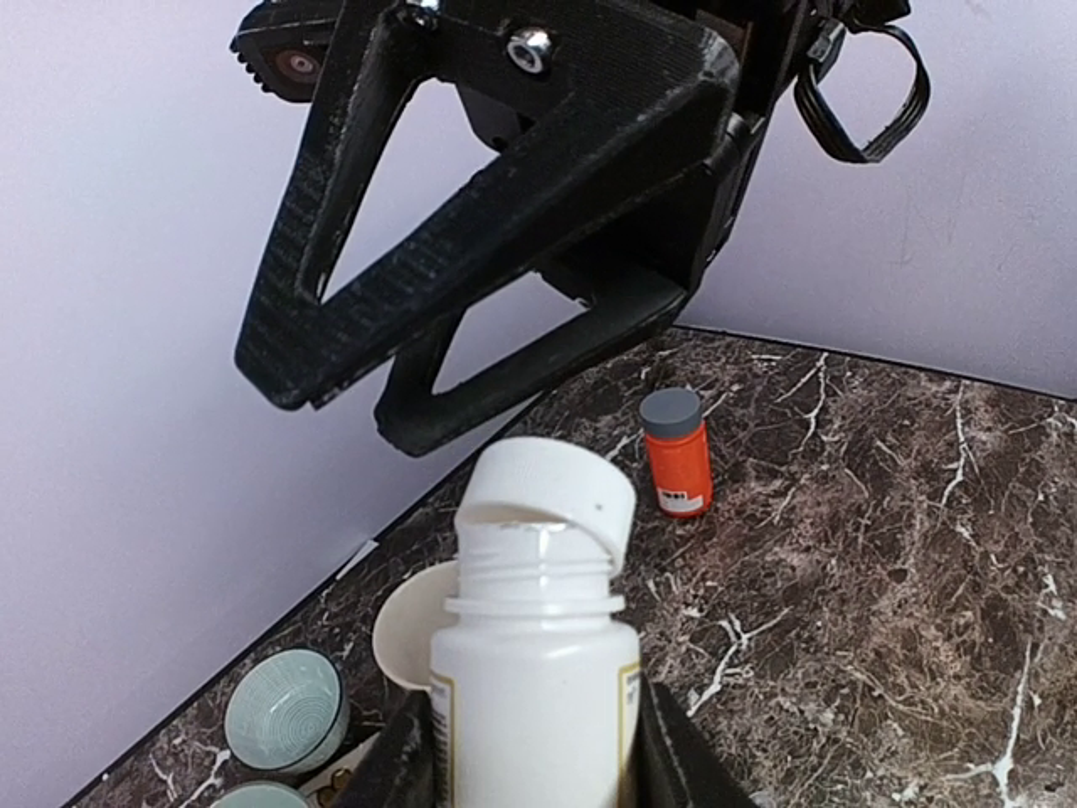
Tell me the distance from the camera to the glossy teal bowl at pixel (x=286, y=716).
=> roughly 0.399 metres
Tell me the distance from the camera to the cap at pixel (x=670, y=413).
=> roughly 0.457 metres
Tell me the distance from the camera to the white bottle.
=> roughly 0.072 metres
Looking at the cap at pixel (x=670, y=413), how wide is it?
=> roughly 0.050 metres
